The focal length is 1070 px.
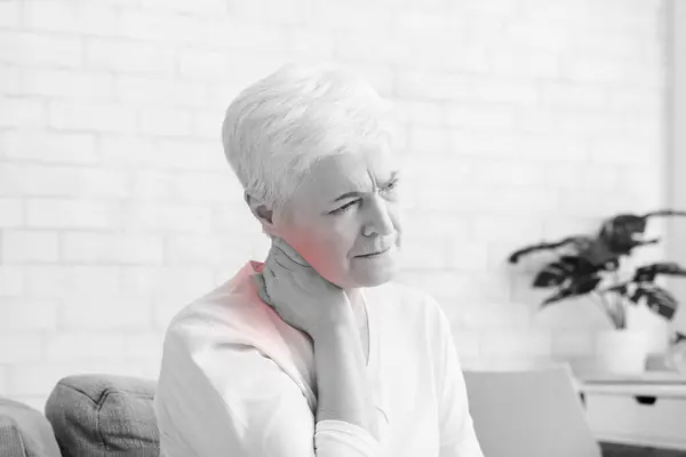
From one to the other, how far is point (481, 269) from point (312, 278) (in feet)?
8.82

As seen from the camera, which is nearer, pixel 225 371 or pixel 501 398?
pixel 225 371

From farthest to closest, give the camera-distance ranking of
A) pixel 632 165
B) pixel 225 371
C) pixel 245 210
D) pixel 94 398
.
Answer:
1. pixel 632 165
2. pixel 245 210
3. pixel 94 398
4. pixel 225 371

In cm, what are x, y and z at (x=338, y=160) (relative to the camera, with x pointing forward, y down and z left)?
(143, -9, 1)

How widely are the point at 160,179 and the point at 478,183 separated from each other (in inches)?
49.4

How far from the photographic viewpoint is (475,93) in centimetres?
411

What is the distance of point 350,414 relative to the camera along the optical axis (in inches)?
55.0

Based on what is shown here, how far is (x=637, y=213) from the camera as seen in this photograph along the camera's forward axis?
4.45m

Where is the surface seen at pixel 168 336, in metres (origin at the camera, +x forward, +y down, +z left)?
(1.45, 0.15, 0.24)

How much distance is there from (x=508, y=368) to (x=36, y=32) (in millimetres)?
2140

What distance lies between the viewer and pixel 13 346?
333 cm

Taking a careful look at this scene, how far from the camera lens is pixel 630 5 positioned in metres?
4.45

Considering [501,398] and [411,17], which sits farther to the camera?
[411,17]

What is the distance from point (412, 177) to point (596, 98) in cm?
92

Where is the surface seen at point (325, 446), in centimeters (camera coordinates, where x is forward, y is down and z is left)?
(136, 28, 2)

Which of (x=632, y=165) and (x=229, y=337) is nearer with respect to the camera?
(x=229, y=337)

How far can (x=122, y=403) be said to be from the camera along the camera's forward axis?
2.06 m

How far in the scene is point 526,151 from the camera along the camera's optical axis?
4.20 m

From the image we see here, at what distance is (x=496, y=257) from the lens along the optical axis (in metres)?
4.15

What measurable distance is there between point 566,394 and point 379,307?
1.62 m

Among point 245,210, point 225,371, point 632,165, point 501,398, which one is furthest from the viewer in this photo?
point 632,165

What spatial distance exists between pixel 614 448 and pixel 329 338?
7.34 feet

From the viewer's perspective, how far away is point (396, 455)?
61.8 inches
